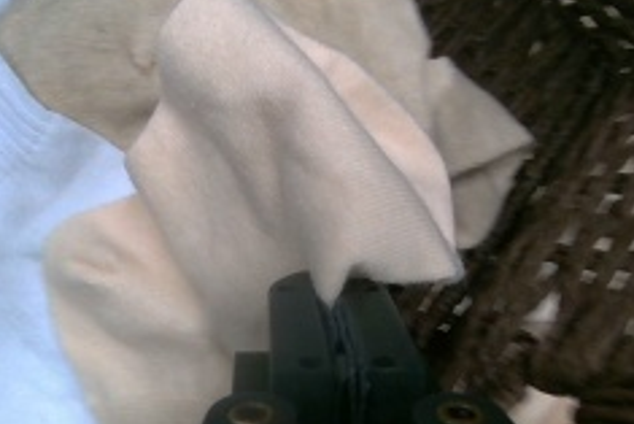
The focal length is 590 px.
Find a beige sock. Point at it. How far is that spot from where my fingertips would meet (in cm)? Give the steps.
Where the fingertips would meet: at (317, 322), depth ≈ 11.4 cm
Beige sock: at (290, 168), depth ≈ 10.9 cm
Forward = object depth - fingertip depth = 10.9 - 11.4 = -0.5 cm
Right of the fingertips ≈ -0.5 cm
Down from the fingertips ≈ -2.9 cm
Total distance = √(forward² + right² + down²) = √((-0.5)² + (-0.5)² + (-2.9)²) = 3.0 cm
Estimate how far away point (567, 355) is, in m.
0.141
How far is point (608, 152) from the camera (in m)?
0.182
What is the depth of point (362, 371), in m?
0.081
